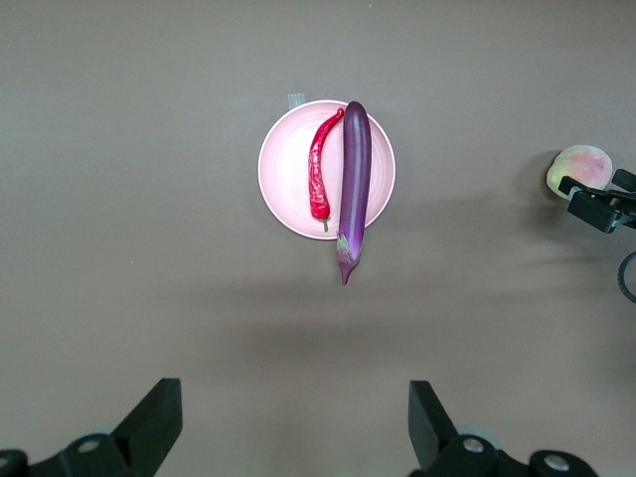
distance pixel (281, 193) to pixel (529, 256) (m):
0.394
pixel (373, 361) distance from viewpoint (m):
0.613
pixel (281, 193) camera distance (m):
0.565
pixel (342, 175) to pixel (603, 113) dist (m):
0.401
